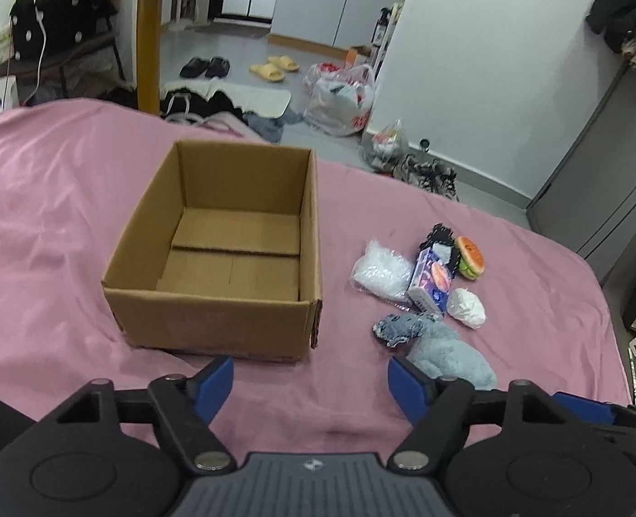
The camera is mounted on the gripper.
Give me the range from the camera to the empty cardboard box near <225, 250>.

Roughly 0.348 m

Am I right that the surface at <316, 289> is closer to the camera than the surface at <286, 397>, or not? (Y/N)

Y

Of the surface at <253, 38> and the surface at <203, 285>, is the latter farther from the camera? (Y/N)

N

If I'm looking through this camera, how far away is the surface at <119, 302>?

Roughly 0.202 m

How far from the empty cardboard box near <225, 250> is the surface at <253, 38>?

Roughly 2.552 m

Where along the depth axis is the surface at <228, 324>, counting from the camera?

Roughly 0.225 m

